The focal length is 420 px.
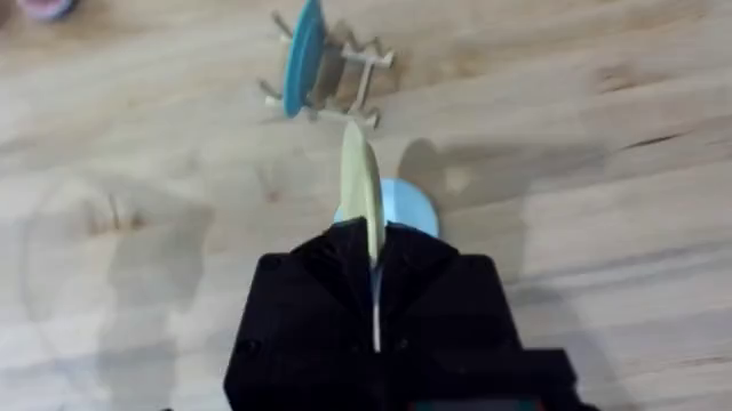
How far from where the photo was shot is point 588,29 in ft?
1.43

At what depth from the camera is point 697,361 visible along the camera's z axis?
1.385 ft

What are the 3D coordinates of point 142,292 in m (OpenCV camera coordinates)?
(-0.273, 0.112, 0.500)

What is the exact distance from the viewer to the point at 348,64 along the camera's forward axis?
1.531ft

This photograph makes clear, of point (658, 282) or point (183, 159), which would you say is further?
point (183, 159)

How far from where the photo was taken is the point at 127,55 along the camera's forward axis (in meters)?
0.50

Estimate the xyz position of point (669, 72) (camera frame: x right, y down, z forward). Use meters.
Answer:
(0.304, -0.130, 0.425)

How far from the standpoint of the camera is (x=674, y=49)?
42.4 centimetres

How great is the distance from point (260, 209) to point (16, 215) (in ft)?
1.04

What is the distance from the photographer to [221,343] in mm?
486

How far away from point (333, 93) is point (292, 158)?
87mm

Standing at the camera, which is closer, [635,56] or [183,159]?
[635,56]

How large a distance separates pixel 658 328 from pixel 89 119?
0.68 metres

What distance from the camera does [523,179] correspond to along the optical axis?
0.44 m

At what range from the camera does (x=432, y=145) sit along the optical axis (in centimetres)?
45.6

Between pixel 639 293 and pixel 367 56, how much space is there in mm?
377

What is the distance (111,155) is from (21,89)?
15.1 centimetres

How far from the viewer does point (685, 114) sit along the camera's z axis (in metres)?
0.42

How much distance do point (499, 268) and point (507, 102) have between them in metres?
0.18

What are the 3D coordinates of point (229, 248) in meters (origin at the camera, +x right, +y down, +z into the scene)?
(-0.165, 0.057, 0.486)

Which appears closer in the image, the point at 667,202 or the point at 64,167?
the point at 667,202
